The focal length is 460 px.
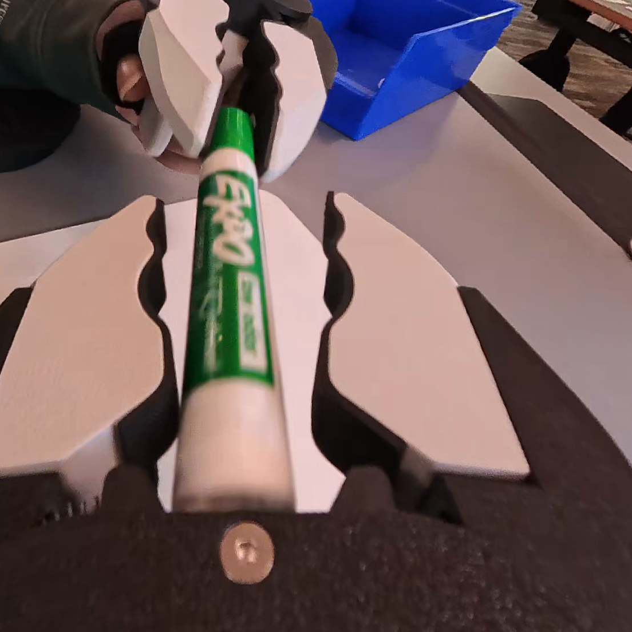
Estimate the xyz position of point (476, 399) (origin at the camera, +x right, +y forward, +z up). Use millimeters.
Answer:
(23, 78, -11)

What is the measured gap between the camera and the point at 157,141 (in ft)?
0.526

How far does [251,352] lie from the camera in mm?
81

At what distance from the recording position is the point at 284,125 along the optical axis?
139mm

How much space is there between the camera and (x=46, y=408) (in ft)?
0.220

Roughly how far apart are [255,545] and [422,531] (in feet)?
0.061

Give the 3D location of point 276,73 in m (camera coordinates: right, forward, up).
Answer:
(-0.014, 0.151, 0.087)

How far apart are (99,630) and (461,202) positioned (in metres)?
0.390

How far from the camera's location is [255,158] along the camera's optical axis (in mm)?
142

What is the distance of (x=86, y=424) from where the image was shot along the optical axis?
66mm

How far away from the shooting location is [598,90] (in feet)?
10.859

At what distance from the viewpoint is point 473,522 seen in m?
0.065

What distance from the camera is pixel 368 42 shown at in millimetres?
587

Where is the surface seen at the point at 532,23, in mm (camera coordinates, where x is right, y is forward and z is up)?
(1993, 4217, 2769)
